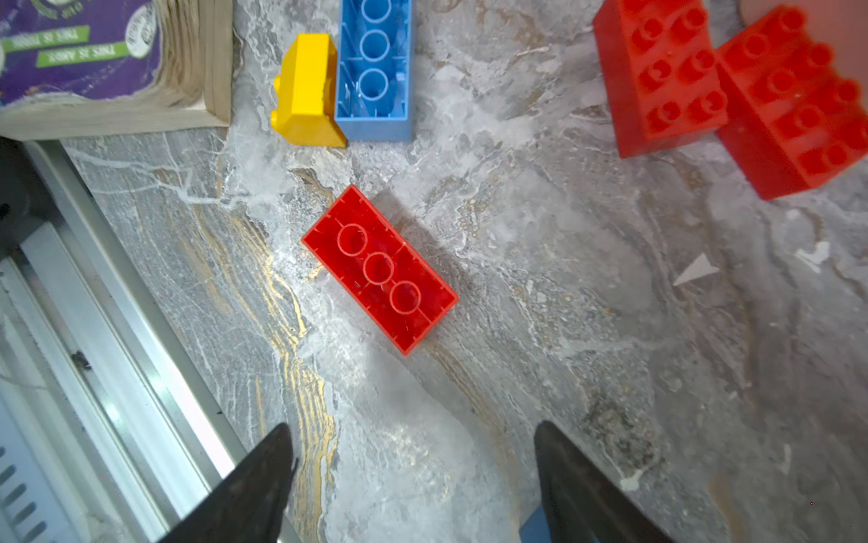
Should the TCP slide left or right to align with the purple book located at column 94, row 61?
left

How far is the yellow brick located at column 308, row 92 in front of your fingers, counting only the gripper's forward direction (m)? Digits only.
0.079

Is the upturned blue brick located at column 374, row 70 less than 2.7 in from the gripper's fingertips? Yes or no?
No

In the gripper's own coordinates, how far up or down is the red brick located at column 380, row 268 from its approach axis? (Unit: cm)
up by 2.8

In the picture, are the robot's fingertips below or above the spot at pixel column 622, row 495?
Above

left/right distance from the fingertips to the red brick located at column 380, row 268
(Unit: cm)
left by 1.2

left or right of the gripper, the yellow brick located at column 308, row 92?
left

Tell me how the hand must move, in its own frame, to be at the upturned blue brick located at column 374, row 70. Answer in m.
left by 0.014, then up by 0.099, then forward by 0.090

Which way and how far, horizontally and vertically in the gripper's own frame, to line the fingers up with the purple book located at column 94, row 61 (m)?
left by 0.143, then up by 0.104

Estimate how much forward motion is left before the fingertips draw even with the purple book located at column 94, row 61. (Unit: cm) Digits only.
10.2

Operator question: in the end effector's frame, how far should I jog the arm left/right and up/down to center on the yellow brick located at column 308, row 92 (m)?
left by 0.041, then up by 0.091

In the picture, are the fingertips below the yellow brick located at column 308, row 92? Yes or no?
Yes

